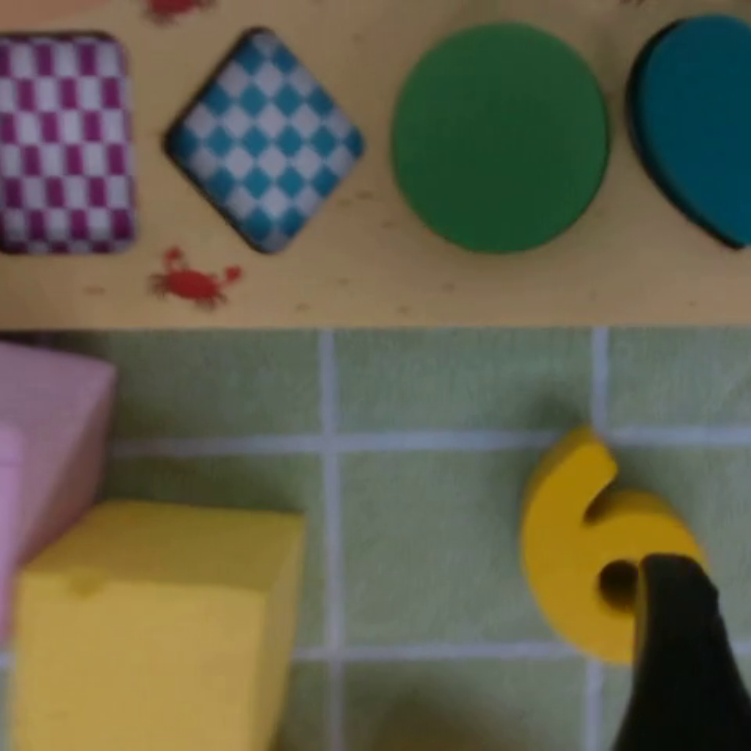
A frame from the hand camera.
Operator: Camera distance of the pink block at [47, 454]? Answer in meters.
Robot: 0.141
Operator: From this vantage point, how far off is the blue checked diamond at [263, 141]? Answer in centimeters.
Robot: 16.2
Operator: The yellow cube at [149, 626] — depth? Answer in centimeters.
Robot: 13.8
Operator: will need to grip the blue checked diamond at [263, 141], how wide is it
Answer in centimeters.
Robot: 2.7
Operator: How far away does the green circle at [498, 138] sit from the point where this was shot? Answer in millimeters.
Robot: 150
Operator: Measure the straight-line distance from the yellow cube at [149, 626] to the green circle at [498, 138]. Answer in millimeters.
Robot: 90
